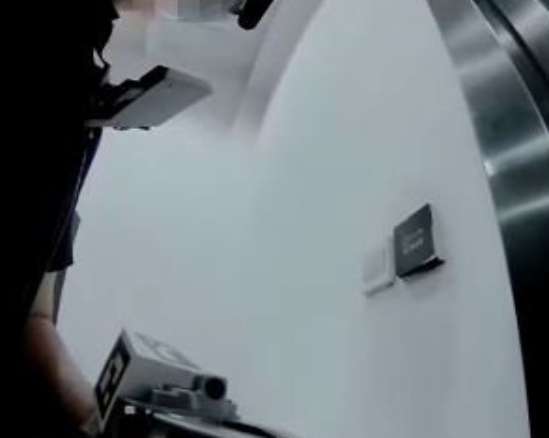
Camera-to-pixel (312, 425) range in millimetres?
530

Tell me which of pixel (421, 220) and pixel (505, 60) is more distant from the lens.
pixel (421, 220)

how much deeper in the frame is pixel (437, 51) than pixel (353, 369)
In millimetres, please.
73

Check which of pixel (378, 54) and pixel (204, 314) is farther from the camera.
pixel (204, 314)

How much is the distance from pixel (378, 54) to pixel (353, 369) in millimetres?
867

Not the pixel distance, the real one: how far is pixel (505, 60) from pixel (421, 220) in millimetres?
241

